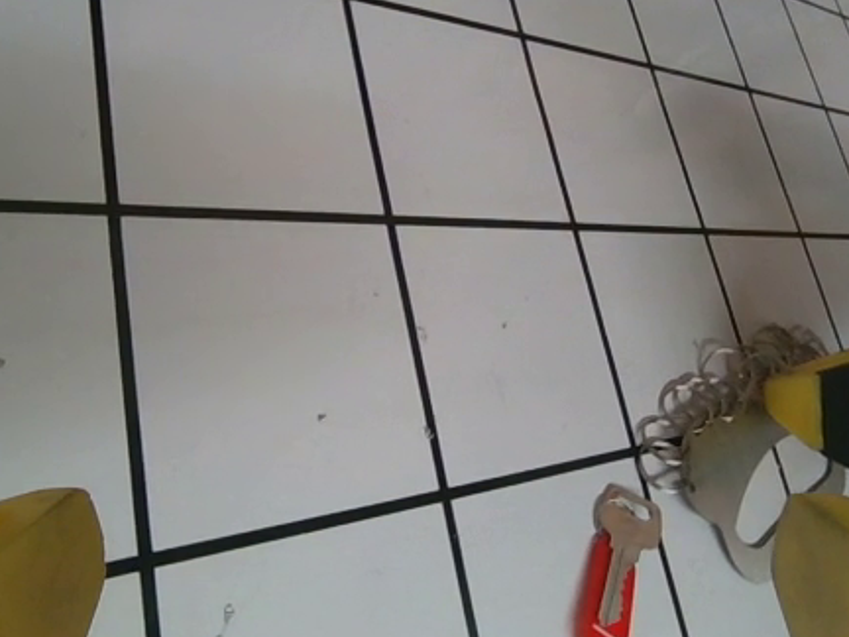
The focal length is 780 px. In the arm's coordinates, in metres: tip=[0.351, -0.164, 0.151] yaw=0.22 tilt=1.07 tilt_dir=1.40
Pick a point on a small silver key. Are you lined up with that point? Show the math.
Small silver key: pixel (629, 518)
Spot straight below the gripper: (114, 590)
Error right in the image ≈ 0.188 m
Error up in the image ≈ 0.034 m
Image right, in the arm's axes = (cos(yaw), sin(yaw)) = (cos(0.22), sin(0.22)) = (0.976, 0.218)
Image up, in the arm's axes = (-sin(yaw), cos(yaw)) = (-0.218, 0.976)
Move = error right × image right + error up × image up = 0.188 × (0.976, 0.218) + 0.034 × (-0.218, 0.976) = (0.176, 0.074) m
New position = tip + move = (0.351, -0.164) + (0.176, 0.074) = (0.527, -0.090) m
Length of the move = √(0.176² + 0.074²) = 0.191 m
Lined up (within 0.02 m)? 0.191 ≥ 0.02, so no
